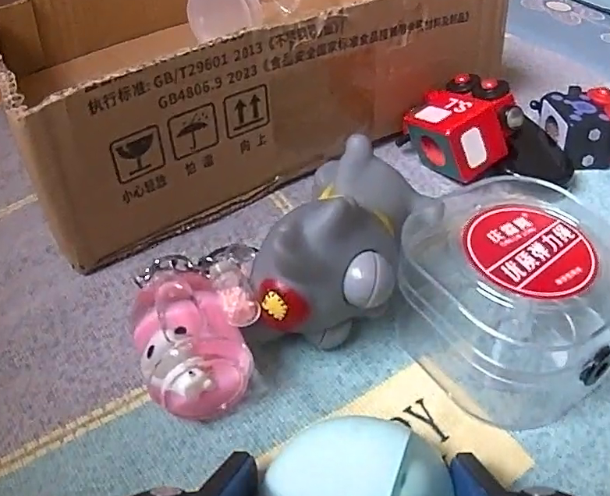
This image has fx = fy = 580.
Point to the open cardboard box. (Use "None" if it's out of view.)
(245,115)
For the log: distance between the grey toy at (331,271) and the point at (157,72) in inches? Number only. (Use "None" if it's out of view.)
3.9
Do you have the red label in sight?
yes
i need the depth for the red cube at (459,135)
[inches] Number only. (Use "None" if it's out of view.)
9.6
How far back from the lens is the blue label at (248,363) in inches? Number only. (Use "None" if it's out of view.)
None
